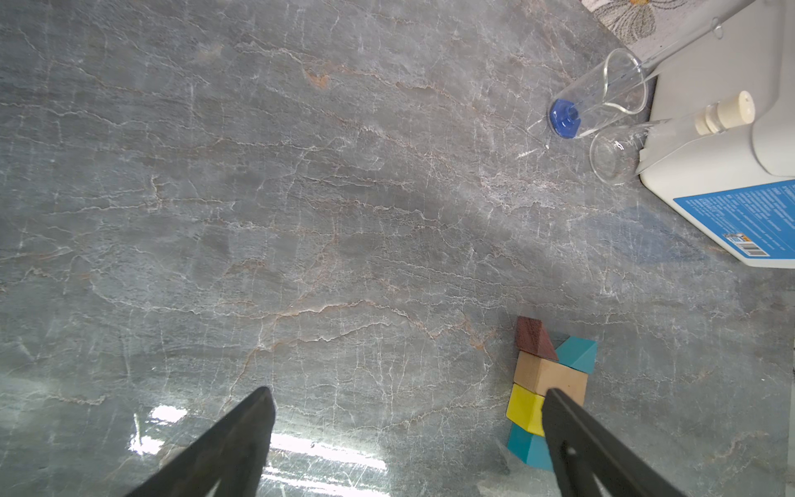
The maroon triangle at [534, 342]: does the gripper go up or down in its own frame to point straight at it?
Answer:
down
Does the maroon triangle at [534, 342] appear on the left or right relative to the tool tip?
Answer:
right
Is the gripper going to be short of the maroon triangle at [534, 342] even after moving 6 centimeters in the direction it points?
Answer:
yes
